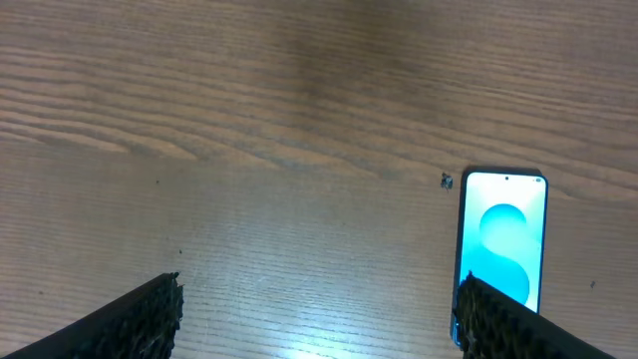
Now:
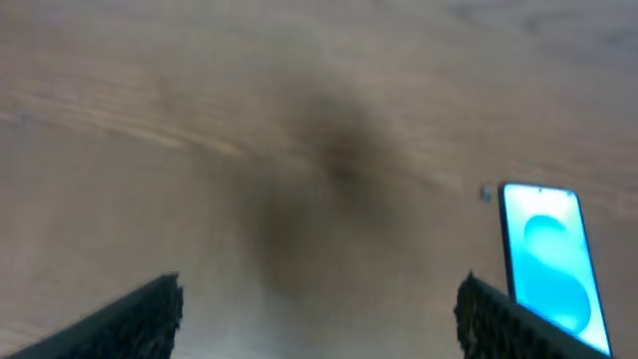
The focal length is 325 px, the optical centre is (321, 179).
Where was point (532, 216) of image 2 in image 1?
[493, 205]
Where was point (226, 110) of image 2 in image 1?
[161, 100]
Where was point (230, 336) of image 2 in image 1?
[200, 328]
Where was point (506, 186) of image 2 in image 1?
[471, 175]
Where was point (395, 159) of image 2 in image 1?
[352, 146]
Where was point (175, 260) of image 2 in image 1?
[140, 268]
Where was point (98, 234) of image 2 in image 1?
[64, 249]
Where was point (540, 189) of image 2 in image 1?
[508, 177]
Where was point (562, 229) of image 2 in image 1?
[522, 219]
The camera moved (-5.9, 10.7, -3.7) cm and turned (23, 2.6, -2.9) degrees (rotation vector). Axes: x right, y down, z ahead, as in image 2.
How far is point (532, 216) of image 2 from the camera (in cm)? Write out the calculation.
Same point in image 1: (493, 205)
Lens distortion: small
Corrected for the turn = (493, 205) rotated by (-23, -2.6, 2.9) degrees = (490, 356)
Disparity in y = 356 - 216 = 140 px
Pixels from centre = 356 - 179 = 177 px
Depth = (focal length * move down - pixels from centre * move ahead) / disparity = (325 * 10.7 - 177 * (-3.7)) / 140 = (3477.5 - (-654.9)) / 140 = 4132.4 / 140 = 29.5 cm
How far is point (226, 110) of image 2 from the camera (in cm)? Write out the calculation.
Same point in image 1: (161, 100)
Lens distortion: small
Corrected for the turn = (161, 100) rotated by (-23, -2.6, 2.9) degrees = (147, 224)
Disparity in y = 224 - 110 = 114 px
Pixels from centre = 224 - 179 = 45 px
Depth = (focal length * move down - pixels from centre * move ahead) / disparity = (325 * 10.7 - 45 * (-3.7)) / 114 = (3477.5 - (-166.5)) / 114 = 3644 / 114 = 32.0 cm
